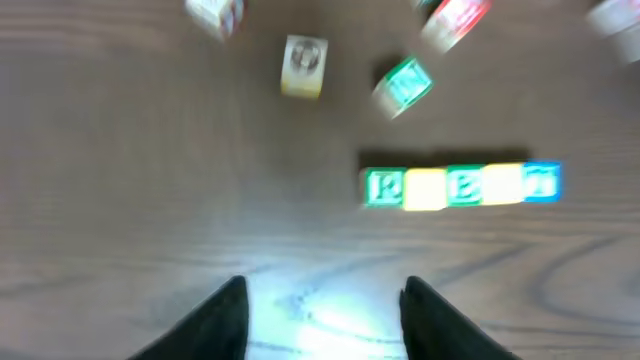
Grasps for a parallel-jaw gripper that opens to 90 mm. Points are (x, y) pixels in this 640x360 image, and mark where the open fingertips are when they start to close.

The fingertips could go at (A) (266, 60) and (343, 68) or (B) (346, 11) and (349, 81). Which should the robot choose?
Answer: A

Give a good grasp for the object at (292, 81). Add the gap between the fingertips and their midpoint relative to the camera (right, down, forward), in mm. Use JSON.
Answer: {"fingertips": [[271, 67], [335, 77]], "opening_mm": 52, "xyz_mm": [-14, -86, 259]}

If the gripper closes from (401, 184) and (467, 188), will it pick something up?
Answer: No

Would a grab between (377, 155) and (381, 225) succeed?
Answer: No

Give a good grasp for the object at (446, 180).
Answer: [[449, 154], [452, 215]]

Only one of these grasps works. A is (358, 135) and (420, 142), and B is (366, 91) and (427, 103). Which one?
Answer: B

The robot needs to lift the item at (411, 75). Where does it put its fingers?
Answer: [[365, 69], [431, 110]]

